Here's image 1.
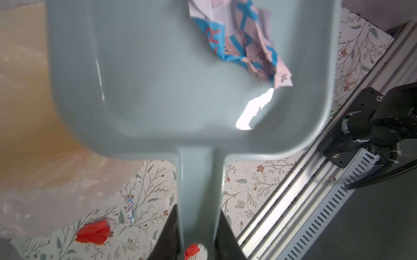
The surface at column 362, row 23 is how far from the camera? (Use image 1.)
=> 396 mm
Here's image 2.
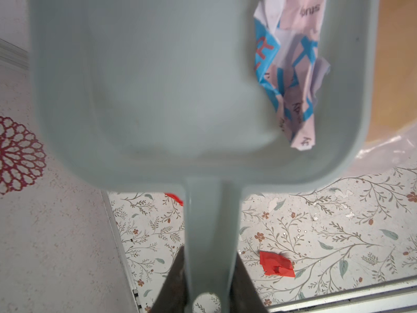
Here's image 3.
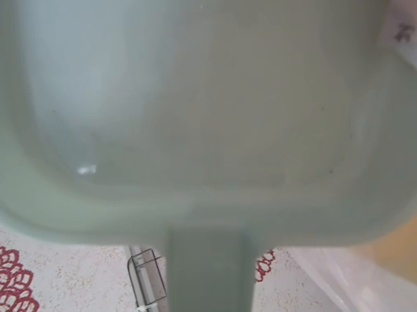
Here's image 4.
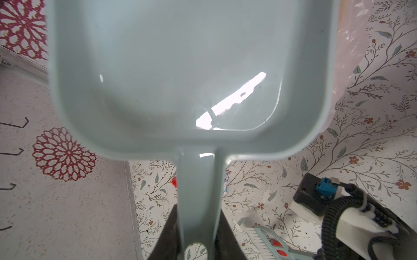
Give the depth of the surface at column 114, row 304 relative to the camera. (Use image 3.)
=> 472 mm
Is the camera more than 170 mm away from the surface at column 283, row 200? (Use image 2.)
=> Yes
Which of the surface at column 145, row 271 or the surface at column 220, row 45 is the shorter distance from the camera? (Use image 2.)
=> The surface at column 220, row 45
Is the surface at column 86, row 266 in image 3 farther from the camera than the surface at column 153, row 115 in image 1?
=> Yes
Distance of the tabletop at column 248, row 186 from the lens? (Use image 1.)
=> 379 mm
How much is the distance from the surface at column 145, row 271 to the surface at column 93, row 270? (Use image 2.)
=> 135 mm
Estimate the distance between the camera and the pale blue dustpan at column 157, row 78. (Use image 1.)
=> 75 mm
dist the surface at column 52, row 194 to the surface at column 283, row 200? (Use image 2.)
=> 545 mm
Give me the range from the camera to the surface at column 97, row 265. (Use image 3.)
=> 512 mm
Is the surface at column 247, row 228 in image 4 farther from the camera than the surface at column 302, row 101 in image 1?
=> Yes
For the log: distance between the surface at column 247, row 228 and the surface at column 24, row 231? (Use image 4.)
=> 496 mm
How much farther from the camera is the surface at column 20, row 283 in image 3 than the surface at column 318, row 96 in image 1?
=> 416 mm
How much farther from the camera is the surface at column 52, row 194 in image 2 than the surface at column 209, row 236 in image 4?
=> 359 mm
